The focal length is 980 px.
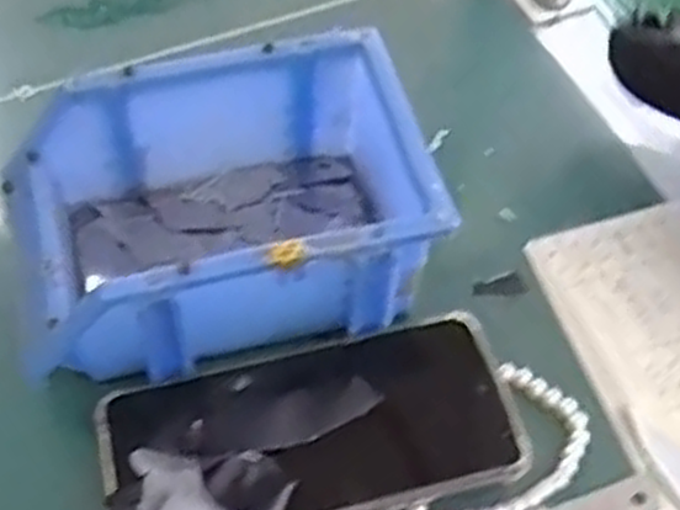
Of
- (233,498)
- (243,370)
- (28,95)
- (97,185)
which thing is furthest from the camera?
(28,95)

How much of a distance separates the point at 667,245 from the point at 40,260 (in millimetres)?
291

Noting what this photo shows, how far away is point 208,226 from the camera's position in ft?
1.552

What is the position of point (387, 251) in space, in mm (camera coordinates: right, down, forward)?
(18, -1, 384)

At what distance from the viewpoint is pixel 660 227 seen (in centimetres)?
48.6

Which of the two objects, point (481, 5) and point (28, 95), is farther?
point (481, 5)

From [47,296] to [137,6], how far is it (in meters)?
0.246

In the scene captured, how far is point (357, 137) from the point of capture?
505 mm

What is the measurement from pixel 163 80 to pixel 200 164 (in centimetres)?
5.9

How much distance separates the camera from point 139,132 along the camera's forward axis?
0.451 meters

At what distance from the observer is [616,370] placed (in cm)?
43.7

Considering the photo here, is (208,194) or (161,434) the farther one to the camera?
(208,194)

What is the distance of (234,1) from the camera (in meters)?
0.595

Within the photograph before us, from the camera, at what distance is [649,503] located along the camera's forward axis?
1.308ft

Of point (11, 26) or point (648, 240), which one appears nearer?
point (648, 240)

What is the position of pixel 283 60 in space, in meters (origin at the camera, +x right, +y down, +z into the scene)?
(-0.026, -0.086, 0.443)

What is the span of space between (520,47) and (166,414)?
1.021 feet

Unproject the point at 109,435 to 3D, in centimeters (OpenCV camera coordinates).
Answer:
(-9.6, 7.5, 40.0)

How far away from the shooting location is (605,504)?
0.396 meters

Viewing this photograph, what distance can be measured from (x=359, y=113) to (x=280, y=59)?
2.53 inches

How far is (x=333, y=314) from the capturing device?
1.399ft

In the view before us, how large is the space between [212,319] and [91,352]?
52mm

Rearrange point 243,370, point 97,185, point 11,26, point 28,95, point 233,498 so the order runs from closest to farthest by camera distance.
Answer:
point 233,498 < point 243,370 < point 97,185 < point 28,95 < point 11,26
